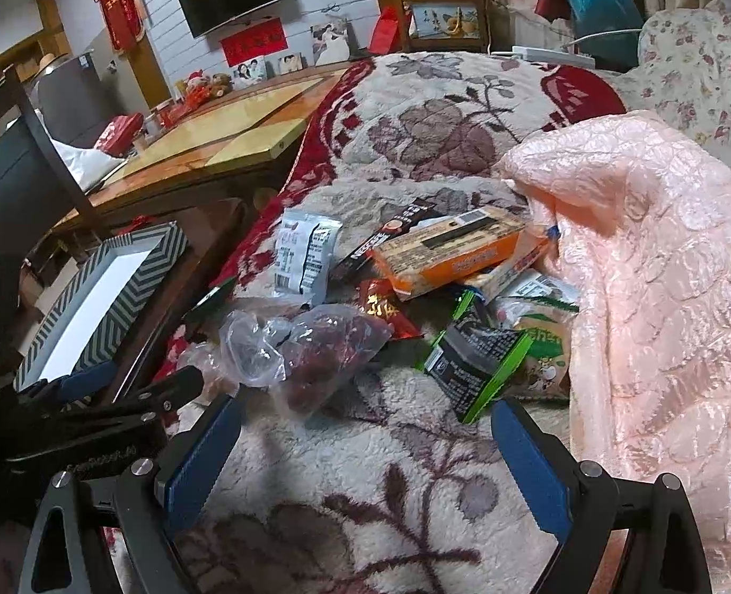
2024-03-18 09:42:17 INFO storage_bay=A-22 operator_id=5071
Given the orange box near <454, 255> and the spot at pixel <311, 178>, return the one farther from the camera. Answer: the spot at pixel <311, 178>
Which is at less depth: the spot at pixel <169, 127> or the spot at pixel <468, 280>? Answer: the spot at pixel <468, 280>
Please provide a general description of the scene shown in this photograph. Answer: The photograph shows an indoor living space in which assorted packaged items and a clear plastic bag lie on a floral-patterned blanket. A pink quilted cover lies to the right, and a wooden table stands in the background at the left. Parts of a black gripper with blue pads are visible in the foreground.
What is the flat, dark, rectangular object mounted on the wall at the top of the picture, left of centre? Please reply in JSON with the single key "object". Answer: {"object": "television"}
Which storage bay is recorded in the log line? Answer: The recorded storage bay is A-22.
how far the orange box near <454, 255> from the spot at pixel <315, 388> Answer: about 12.0 cm
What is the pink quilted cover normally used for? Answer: It is normally used to keep a person warm while resting or sleeping.
